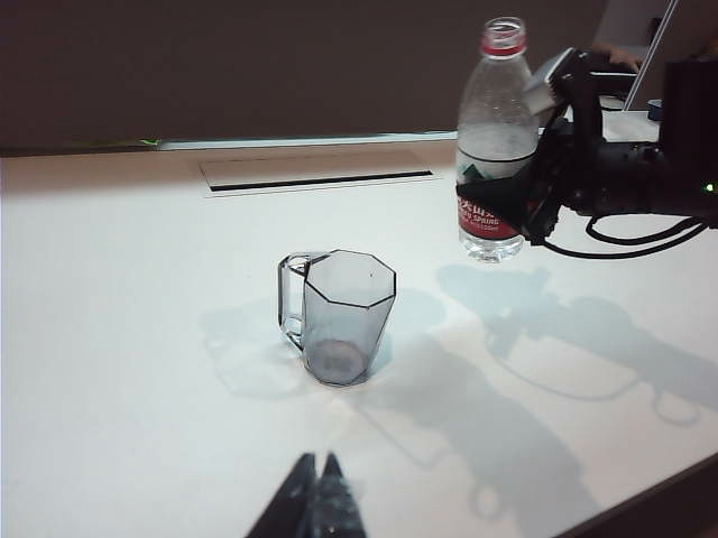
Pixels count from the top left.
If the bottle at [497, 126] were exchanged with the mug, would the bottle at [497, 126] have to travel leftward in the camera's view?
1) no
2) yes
2
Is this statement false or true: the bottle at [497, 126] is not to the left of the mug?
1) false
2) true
2
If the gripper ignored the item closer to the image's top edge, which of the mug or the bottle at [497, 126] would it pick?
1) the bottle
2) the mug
2
